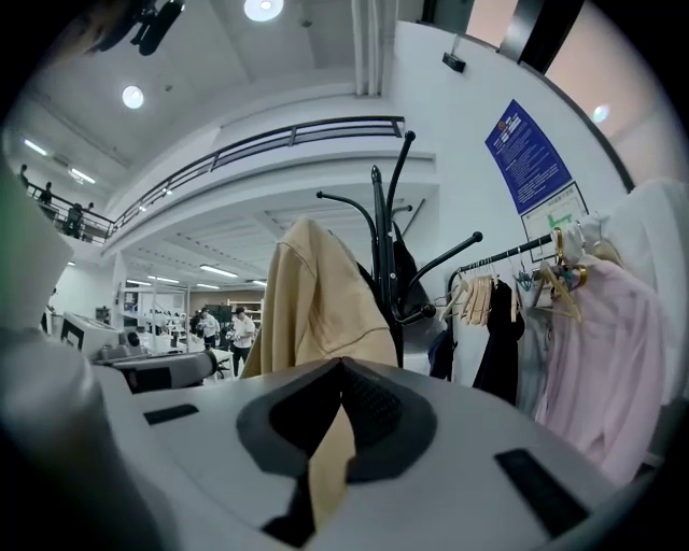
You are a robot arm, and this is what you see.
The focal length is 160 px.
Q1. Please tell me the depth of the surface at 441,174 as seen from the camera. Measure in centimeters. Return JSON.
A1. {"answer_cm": 110.5}

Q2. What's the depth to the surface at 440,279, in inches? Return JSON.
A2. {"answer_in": 43.1}

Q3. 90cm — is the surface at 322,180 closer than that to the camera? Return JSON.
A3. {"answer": false}

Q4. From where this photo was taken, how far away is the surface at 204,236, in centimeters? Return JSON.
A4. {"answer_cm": 236.0}

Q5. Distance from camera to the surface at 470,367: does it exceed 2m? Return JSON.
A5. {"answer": false}

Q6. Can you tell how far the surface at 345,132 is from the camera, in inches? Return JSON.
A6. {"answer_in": 62.2}

